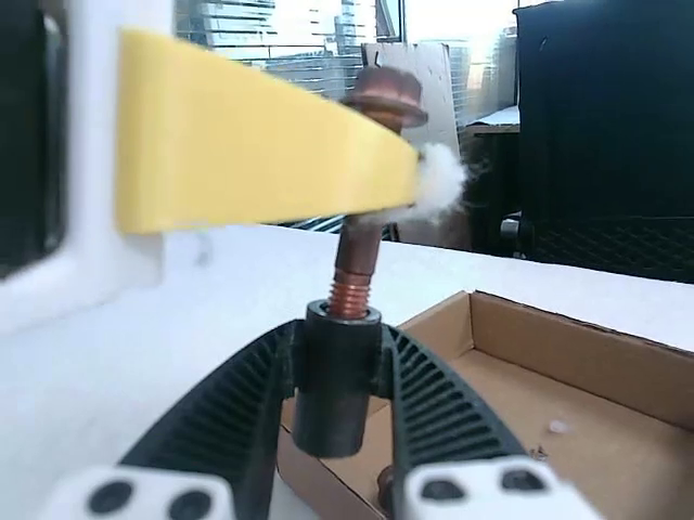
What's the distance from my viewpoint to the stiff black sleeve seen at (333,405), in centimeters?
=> Approx. 12.1 centimeters.
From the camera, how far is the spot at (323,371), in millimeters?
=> Approx. 120 millimeters.
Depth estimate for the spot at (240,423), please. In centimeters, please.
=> Approx. 9.1 centimeters.
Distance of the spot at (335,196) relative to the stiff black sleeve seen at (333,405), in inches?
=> Approx. 2.3 inches.
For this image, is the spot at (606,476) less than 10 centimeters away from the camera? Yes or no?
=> No.
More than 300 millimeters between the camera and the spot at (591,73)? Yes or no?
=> Yes.
